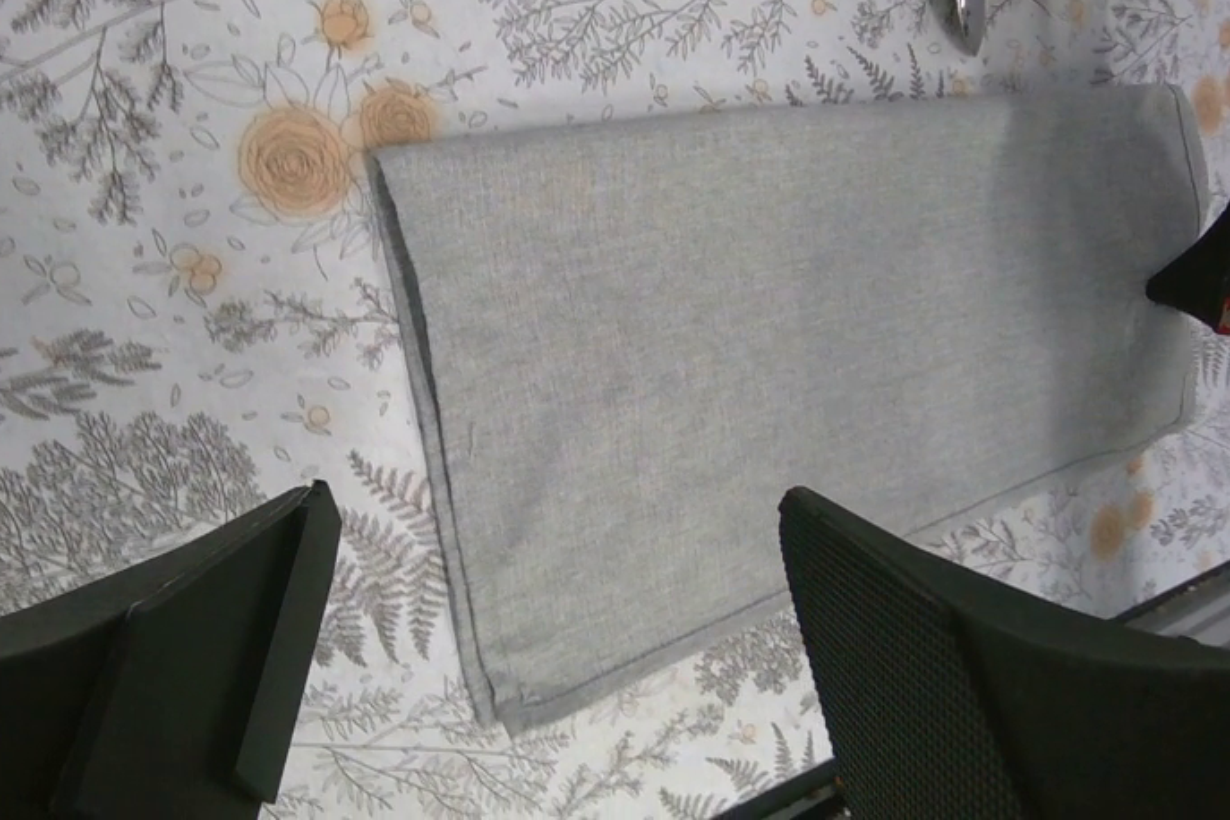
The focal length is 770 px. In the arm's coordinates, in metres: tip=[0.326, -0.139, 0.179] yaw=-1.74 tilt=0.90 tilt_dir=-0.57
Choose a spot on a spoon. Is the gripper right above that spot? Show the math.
Spoon: pixel (974, 9)
Going straight down, the gripper lands at: (366, 420)
Gap right in the picture ~ 0.329 m
Gap up in the picture ~ 0.213 m
Picture right, in the arm's axes = (cos(yaw), sin(yaw)) = (cos(-1.74), sin(-1.74)) = (-0.168, -0.986)
Picture up, in the arm's axes = (-sin(yaw), cos(yaw)) = (0.986, -0.168)
Move = gap right * picture right + gap up * picture up = 0.329 * (-0.168, -0.986) + 0.213 * (0.986, -0.168) = (0.155, -0.360) m
New position = tip + move = (0.326, -0.139) + (0.155, -0.360) = (0.481, -0.499) m
Length of the move = sqrt(0.155**2 + (-0.360)**2) = 0.392 m
Lined up (within 0.02 m)? 0.392 >= 0.02, so no
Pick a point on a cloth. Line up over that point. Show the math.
Cloth: pixel (885, 364)
Going straight down, the gripper lands at: (366, 420)
Gap right in the picture ~ 0.279 m
Gap up in the picture ~ 0.020 m
Picture right, in the arm's axes = (cos(yaw), sin(yaw)) = (cos(-1.74), sin(-1.74)) = (-0.168, -0.986)
Picture up, in the arm's axes = (-sin(yaw), cos(yaw)) = (0.986, -0.168)
Move = gap right * picture right + gap up * picture up = 0.279 * (-0.168, -0.986) + 0.020 * (0.986, -0.168) = (-0.027, -0.278) m
New position = tip + move = (0.326, -0.139) + (-0.027, -0.278) = (0.299, -0.417) m
Length of the move = sqrt((-0.027)**2 + (-0.278)**2) = 0.279 m
Lined up before the move (within 0.02 m)? 0.279 >= 0.02, so no
